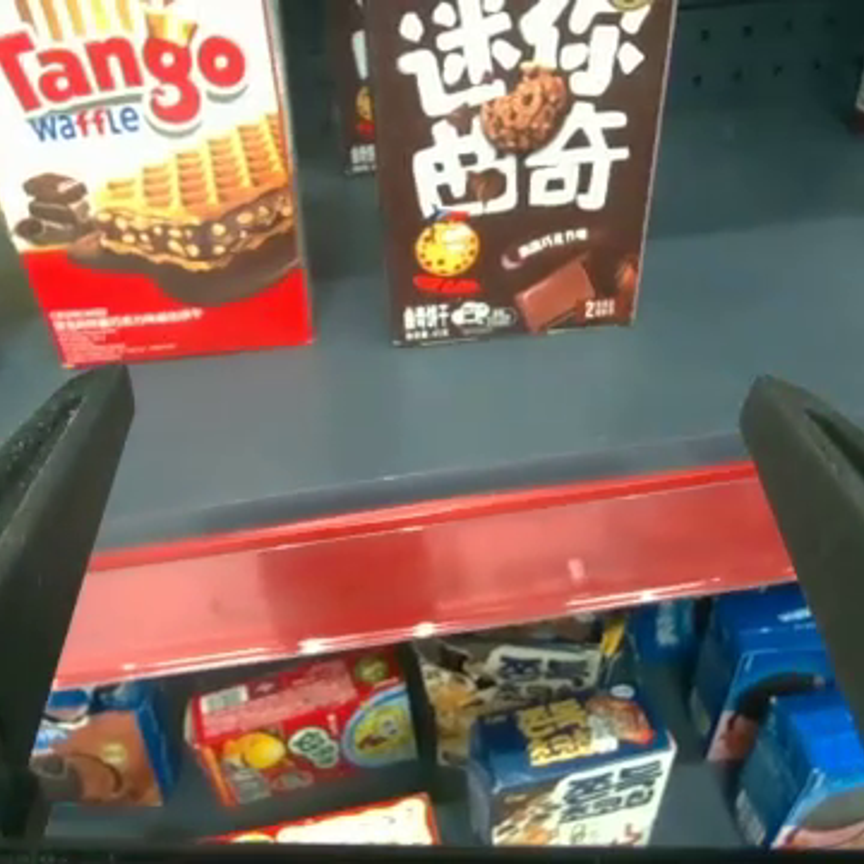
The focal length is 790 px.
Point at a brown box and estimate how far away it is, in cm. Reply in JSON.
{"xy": [522, 85], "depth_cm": 23.8}
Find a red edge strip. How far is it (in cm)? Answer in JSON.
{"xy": [370, 577], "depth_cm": 23.7}
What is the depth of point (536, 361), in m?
0.28
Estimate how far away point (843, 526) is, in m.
0.10
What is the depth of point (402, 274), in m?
0.28
